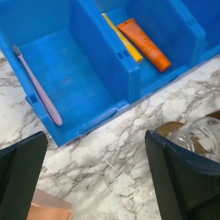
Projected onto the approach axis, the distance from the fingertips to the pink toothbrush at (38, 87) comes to 18 centimeters.
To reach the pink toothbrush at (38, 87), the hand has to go left.
